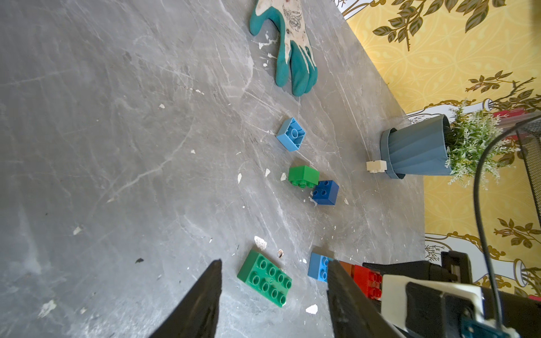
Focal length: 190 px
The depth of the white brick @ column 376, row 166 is 425 mm.
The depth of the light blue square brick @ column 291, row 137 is 267 mm.
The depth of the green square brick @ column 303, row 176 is 257 mm.
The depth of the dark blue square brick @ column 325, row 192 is 290 mm.
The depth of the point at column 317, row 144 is 334 mm.
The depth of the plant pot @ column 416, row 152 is 443 mm.
